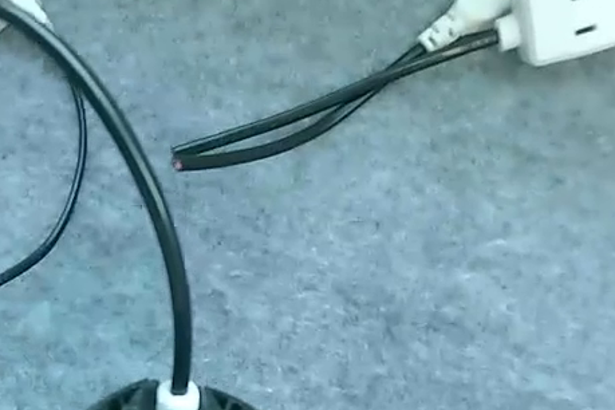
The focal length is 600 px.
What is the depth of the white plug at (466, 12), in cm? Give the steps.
Physical size ≈ 1.5 cm
Edge pixels: (454, 1), (483, 27)
Apparent size = sqrt((483 - 454)^2 + (27 - 1)^2) = 39 px
Depth = focal length * physical size / apparent size = 600 * 1.5 / 39 = 23.1 cm
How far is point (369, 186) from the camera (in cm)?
22.9
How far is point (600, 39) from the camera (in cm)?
21.0
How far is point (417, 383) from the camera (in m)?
0.206
